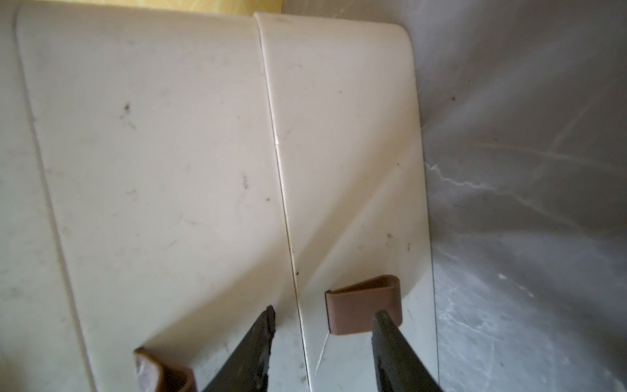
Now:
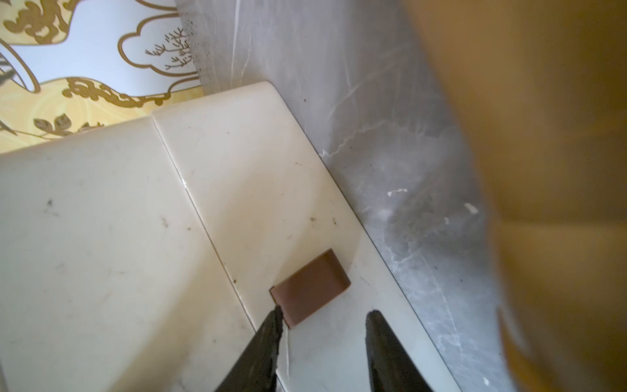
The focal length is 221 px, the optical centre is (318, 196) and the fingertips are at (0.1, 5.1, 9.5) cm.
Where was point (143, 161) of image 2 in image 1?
[238, 92]
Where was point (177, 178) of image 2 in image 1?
[269, 132]
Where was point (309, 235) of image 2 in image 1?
[379, 251]
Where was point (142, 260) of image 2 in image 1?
[215, 213]
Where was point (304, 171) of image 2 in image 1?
[402, 178]
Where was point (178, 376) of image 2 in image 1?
[224, 339]
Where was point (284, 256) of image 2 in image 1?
[349, 264]
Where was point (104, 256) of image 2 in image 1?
[178, 195]
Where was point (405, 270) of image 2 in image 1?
[456, 330]
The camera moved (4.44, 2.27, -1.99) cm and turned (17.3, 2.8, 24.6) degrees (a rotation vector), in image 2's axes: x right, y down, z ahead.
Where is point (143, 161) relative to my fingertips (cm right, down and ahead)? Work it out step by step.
Match in image 1: (238, 92)
Lens distortion: small
With the camera's turn undone = (238, 92) rotated by (-17.3, -2.8, -24.6) degrees = (210, 204)
Disparity in x = 210 - 143 = 67 px
Pixels from centre = 210 - 318 = -108 px
Depth = (focal length × move right - pixels from centre × move ahead) / disparity = (221 × 4.44 - (-108) × (-1.99)) / 67 = (981.24 - 214.92) / 67 = 766.32 / 67 = 11.4 cm
Right of the camera = (x - centre x) × depth / focal length = (143 - 318) × 11.4 / 221 = -9.0 cm
Down from the camera = (y - centre y) × depth / focal length = (161 - 196) × 11.4 / 221 = -1.8 cm
Offset = (right, down, depth) - fingertips = (-9.0, -1.8, 11.4) - (0.1, 5.1, 9.5) = (-9.1, -6.9, 1.9) cm
Between the fingers? no
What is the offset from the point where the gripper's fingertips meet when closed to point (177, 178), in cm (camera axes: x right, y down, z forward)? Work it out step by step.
Match in image 1: (269, 132)
Lens distortion: small
With the camera's turn undone = (269, 132) rotated by (-17.3, -2.8, -24.6) degrees = (251, 226)
Disparity in x = 251 - 177 = 74 px
Pixels from centre = 251 - 318 = -67 px
Depth = (focal length × move right - pixels from centre × move ahead) / disparity = (221 × 4.44 - (-67) × (-1.99)) / 74 = (981.24 - 133.33) / 74 = 847.91 / 74 = 11.5 cm
Right of the camera = (x - centre x) × depth / focal length = (177 - 318) × 11.5 / 221 = -7.3 cm
Down from the camera = (y - centre y) × depth / focal length = (178 - 196) × 11.5 / 221 = -0.9 cm
Offset = (right, down, depth) - fingertips = (-7.3, -0.9, 11.5) - (0.1, 5.1, 9.5) = (-7.4, -6.0, 2.0) cm
Between the fingers? no
